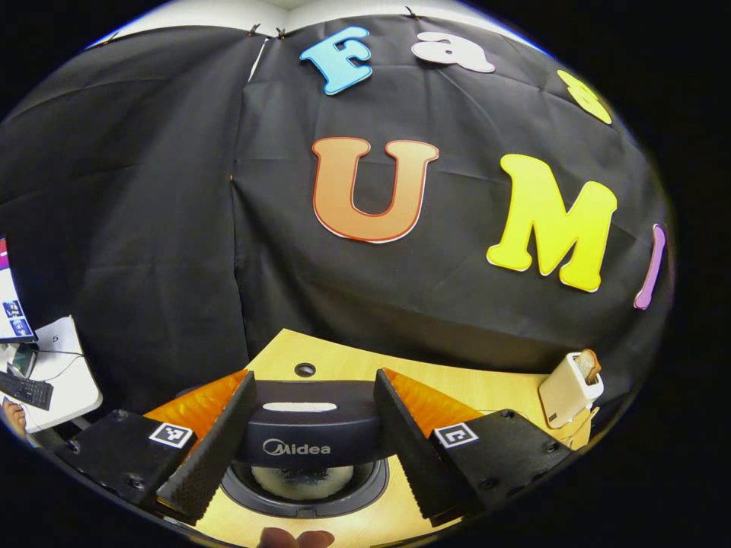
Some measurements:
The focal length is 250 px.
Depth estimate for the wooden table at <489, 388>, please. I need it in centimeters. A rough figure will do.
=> 52 centimeters
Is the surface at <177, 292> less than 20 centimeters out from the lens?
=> No
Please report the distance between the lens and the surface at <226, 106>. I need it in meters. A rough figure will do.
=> 0.50 meters
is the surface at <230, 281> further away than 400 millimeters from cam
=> Yes
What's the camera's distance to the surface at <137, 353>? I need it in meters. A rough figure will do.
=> 0.50 meters
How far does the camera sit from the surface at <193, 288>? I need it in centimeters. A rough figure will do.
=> 61 centimeters
